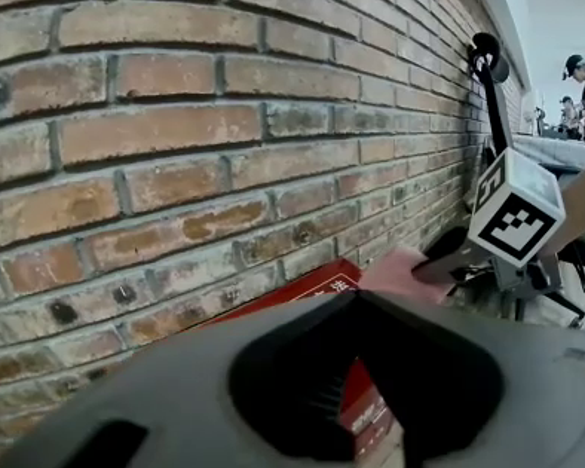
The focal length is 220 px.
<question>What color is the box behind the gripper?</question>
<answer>The box is red with some white printing.</answer>
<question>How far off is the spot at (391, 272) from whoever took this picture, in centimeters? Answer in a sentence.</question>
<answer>The distance from the camera to the spot at (391, 272) is 29.5 centimeters.</answer>
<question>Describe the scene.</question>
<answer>A dark gripper fills the bottom of the view, with a red box behind it next to a weathered brick wall. On the right is another device carrying a white cube with black-and-white square markers, near something pinkish. A few people, some in dark caps, are partly visible in the background at the upper right.</answer>
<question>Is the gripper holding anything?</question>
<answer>It isn't clear that the gripper is holding anything, though a red box is visible just beyond its fingers.</answer>
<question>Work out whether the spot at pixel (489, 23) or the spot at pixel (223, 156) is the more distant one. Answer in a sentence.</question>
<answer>Comparing the spot at pixel (489, 23) with the spot at pixel (223, 156), the object at greater depth is the spot at pixel (489, 23).</answer>
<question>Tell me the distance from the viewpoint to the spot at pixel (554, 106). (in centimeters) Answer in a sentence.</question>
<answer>In this image, the depth of the spot at pixel (554, 106) is roughly 141.2 centimeters.</answer>
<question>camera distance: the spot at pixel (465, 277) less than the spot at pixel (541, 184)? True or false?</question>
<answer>False</answer>
